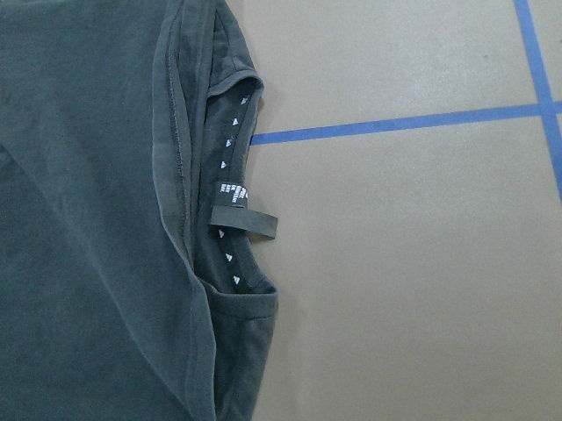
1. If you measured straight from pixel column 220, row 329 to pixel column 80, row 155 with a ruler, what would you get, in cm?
Looks like 20.5 cm.
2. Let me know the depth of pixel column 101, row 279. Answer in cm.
Roughly 31.5 cm from the viewpoint.
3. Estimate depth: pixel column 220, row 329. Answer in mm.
Pixel column 220, row 329 sits about 281 mm away.
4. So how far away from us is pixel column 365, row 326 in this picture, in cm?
26.7 cm from the camera.
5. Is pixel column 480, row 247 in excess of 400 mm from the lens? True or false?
false
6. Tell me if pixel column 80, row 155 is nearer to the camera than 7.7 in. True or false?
false
